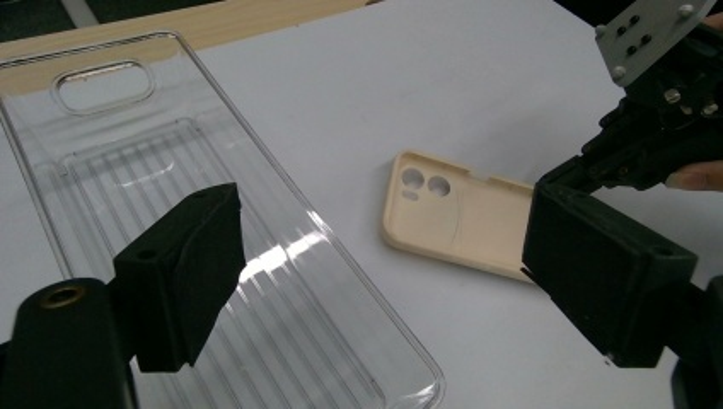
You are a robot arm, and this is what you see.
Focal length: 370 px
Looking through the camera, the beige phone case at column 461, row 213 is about 0.287 m away.
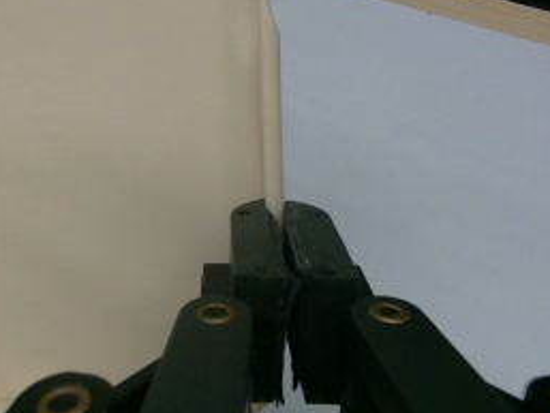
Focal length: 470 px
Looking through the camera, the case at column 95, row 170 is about 0.093 m away.
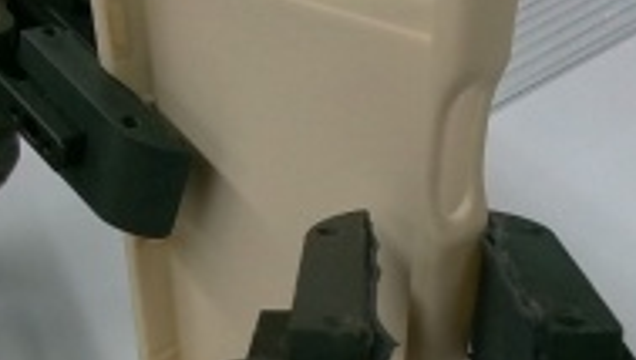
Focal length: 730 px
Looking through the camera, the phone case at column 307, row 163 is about 0.120 m away.
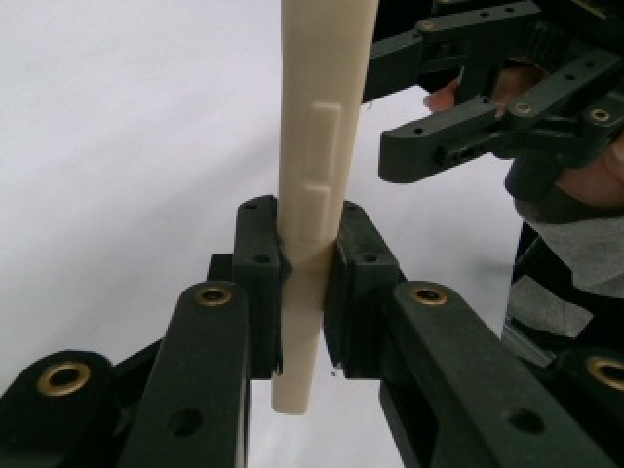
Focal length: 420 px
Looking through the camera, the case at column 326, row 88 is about 0.073 m away.
